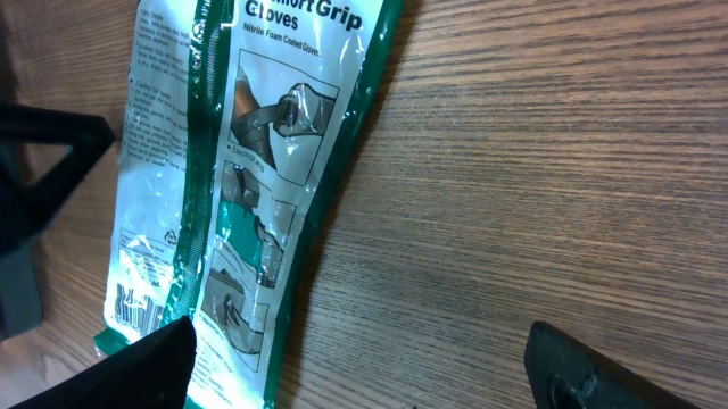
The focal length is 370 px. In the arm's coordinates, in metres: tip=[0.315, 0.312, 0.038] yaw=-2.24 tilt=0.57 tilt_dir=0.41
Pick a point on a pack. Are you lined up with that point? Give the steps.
Pack: at (256, 69)
Going straight down, the gripper lands at: (425, 278)
Gap right in the picture ≈ -0.066 m
Gap up in the picture ≈ 0.078 m
Picture right, in the arm's axes = (cos(yaw), sin(yaw)) = (cos(-2.24), sin(-2.24)) = (-0.620, -0.784)
Picture up, in the arm's axes = (-sin(yaw), cos(yaw)) = (0.784, -0.620)
Move = gap right · picture right + gap up · picture up = -0.066 · (-0.620, -0.784) + 0.078 · (0.784, -0.620) = (0.102, 0.003) m
Target = tip + move = (0.315, 0.312) + (0.102, 0.003) = (0.417, 0.315) m
Length of the move = √(0.102² + 0.003²) = 0.102 m
Lined up (within 0.02 m)? 0.102 ≥ 0.02, so no
